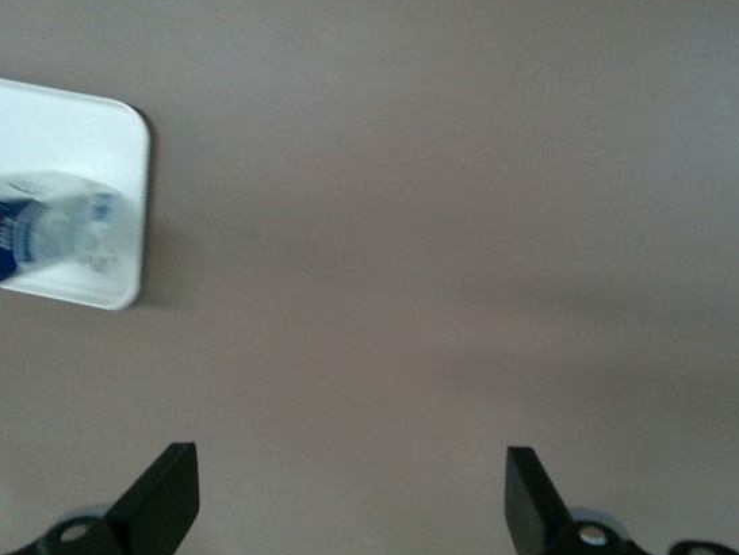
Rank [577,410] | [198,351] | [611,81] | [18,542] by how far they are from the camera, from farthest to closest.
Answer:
1. [18,542]
2. [198,351]
3. [577,410]
4. [611,81]

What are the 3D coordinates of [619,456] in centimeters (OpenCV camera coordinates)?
(27.4, 19.7, 56.4)

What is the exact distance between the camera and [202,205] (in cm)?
55.3

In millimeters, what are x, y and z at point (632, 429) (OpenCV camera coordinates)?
(285, 165, 555)

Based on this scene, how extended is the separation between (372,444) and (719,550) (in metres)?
0.525

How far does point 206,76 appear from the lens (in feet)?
1.708

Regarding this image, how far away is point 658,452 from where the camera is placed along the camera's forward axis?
55.8 centimetres

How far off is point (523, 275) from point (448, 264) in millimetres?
77

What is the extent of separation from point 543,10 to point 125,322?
541 mm

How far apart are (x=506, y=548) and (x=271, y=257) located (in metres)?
0.433

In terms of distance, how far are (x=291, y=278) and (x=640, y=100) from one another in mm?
386

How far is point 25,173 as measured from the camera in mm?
537

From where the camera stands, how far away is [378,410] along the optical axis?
586 millimetres

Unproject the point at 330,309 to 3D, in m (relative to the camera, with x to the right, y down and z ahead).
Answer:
(-0.041, 0.034, 0.564)

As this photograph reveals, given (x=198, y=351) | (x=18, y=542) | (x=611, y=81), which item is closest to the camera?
(x=611, y=81)

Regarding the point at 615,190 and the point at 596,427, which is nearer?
the point at 615,190

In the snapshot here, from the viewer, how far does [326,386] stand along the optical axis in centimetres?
58.6

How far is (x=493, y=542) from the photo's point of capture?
1.997ft

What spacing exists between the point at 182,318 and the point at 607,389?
467 mm

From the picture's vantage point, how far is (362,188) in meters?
0.529

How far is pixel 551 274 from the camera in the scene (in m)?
0.526

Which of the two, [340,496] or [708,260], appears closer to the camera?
[708,260]
